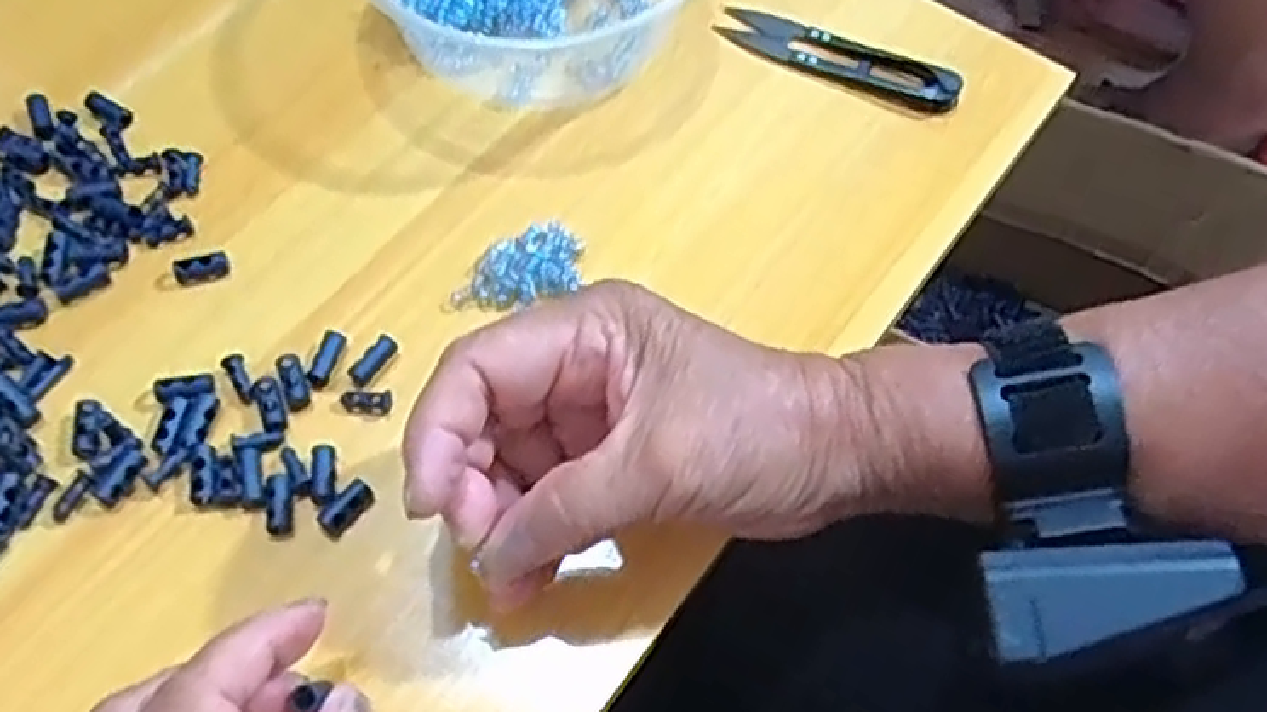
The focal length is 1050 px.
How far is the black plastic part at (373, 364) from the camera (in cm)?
35.8
